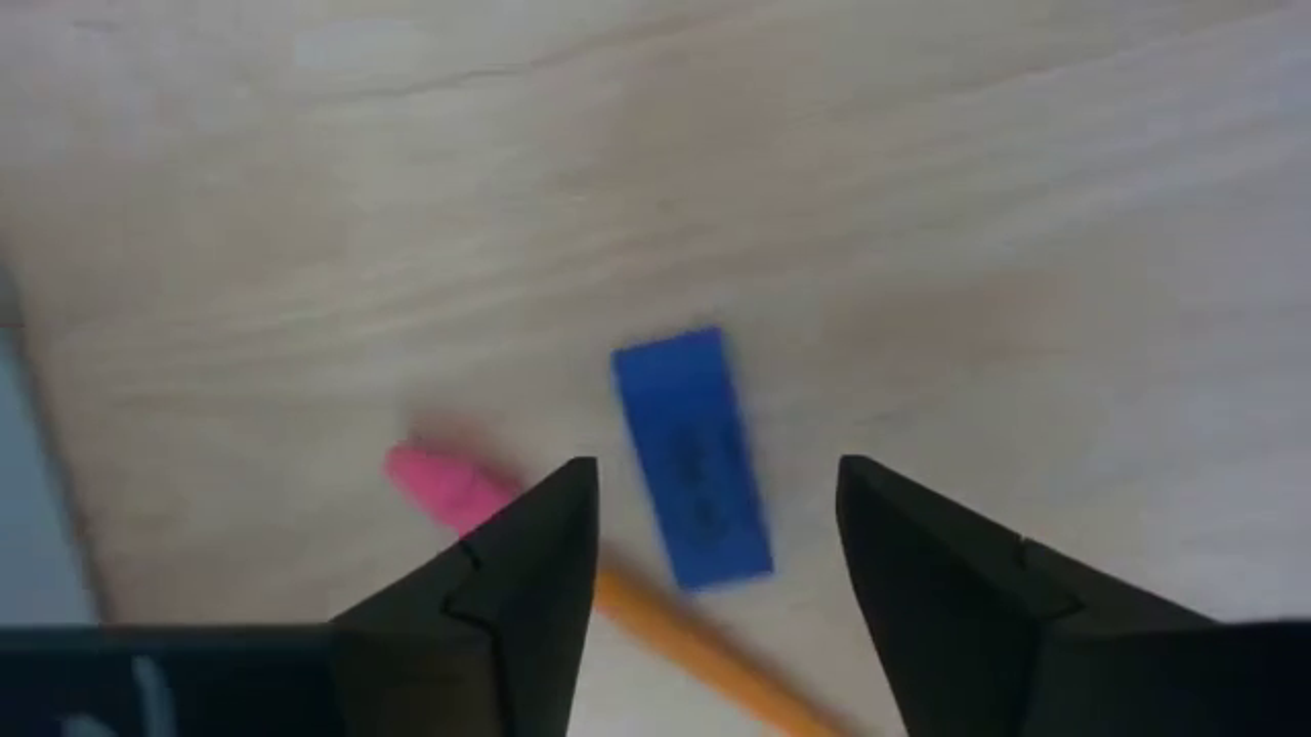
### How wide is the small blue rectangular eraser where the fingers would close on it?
Approx. 2.0 centimetres

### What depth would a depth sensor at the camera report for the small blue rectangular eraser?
Approx. 12.4 centimetres

